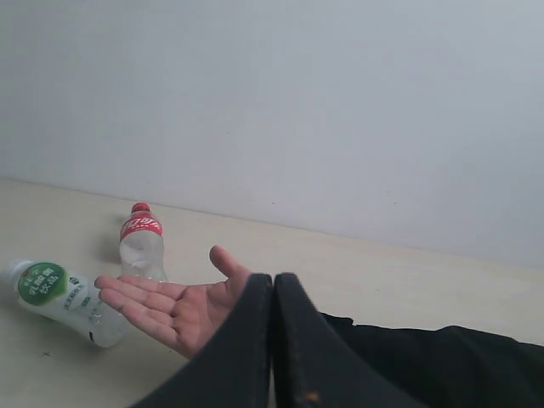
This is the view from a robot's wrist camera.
camera to the green-white label at (59,298) distance pls
Report lengths in mm. Answer: Approximately 484 millimeters.
Camera distance of the surface at (155,337) in mm? Answer: Approximately 367 millimeters.
Which is farther away in this picture, the surface at (321,305) or the surface at (74,336)? Answer: The surface at (321,305).
The surface at (448,319) or the surface at (350,359), which one's closer? Answer: The surface at (350,359).
Please report the distance between the lens and the surface at (92,32). Report lengths in mm. Answer: Approximately 725 millimeters.
Measure how far the green-white label at (59,298) and the surface at (252,40) are from each other. Report lengths in mm. Answer: Approximately 466 millimeters.
Can you tell how far the surface at (252,40) is from the camera in mm? Answer: Approximately 680 millimeters.
